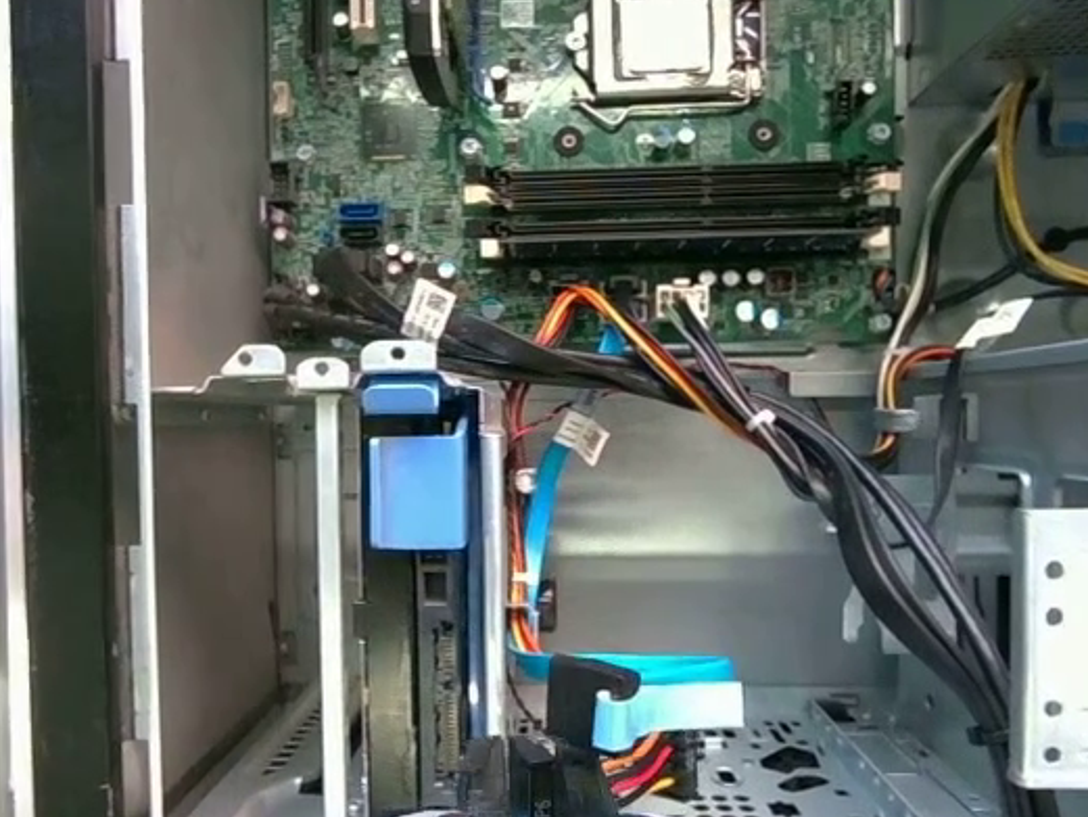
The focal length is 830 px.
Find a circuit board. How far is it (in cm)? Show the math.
Position in the image: (360, 141)
Edge pixels: (272, 141), (896, 141)
Apparent size = 896 − 272 = 624 px
Real size ≈ 24.4 cm
Distance = focal length × real size / apparent size = 830 × 24.4 / 624 = 32.5 cm
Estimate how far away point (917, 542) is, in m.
0.24
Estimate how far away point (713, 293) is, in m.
0.32
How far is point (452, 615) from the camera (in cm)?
19.6
